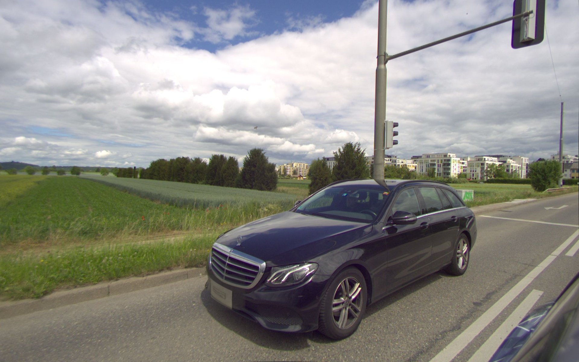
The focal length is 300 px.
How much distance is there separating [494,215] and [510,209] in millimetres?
3831

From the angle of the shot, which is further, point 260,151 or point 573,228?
point 260,151

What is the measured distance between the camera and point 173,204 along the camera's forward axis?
23644 millimetres

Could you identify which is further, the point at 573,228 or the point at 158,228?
the point at 158,228

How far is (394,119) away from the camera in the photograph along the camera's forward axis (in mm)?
9811

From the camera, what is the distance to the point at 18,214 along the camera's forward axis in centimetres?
1493

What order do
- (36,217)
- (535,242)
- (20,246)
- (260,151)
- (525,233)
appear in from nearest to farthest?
(535,242) < (525,233) < (20,246) < (36,217) < (260,151)

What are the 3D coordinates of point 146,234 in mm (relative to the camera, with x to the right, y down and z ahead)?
(-5266, 2077, 11354)

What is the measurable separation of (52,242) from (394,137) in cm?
1136

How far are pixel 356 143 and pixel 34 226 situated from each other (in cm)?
2234

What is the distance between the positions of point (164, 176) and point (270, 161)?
45.3m

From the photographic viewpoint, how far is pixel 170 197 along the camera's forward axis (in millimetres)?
24691

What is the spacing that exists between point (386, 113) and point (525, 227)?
17.9 ft

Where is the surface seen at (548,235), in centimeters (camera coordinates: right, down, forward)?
(701, 148, 800)

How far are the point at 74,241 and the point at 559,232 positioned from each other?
14.7 meters

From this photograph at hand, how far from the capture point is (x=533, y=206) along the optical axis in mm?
16010

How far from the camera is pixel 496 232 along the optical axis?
8297 mm

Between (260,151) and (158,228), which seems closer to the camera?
(158,228)

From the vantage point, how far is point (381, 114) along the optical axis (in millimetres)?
9967

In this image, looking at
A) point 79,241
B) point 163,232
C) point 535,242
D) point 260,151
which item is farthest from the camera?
point 260,151

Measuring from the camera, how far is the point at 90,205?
20846mm

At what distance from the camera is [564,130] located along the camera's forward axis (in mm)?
36432

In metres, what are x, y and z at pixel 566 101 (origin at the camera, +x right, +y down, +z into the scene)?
(34.13, -8.92, 36.37)
